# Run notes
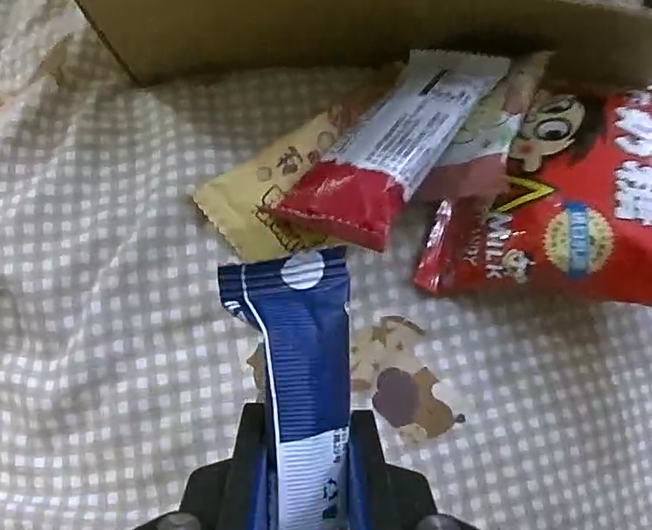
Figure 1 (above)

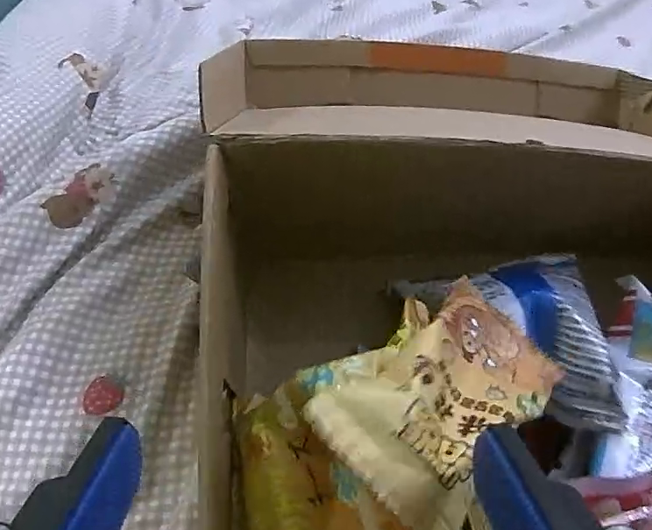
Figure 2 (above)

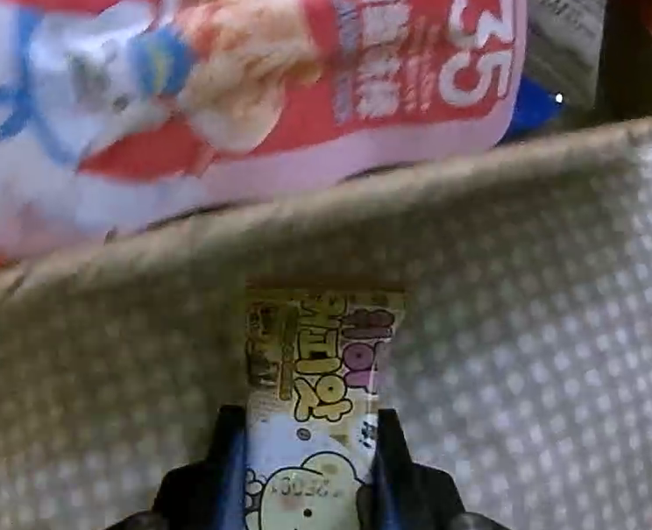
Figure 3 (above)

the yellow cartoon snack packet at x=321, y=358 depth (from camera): 11.5 cm
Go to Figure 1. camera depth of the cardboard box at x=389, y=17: 17.2 cm
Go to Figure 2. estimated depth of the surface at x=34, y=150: 34.9 cm
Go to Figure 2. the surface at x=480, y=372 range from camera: 15.6 cm
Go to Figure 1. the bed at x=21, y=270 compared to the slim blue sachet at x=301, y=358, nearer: the slim blue sachet
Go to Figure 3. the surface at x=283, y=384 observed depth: 11.3 cm
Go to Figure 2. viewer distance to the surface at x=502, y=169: 21.2 cm
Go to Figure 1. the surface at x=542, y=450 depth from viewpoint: 17.6 cm
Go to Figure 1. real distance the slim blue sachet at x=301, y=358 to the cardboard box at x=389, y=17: 12.6 cm
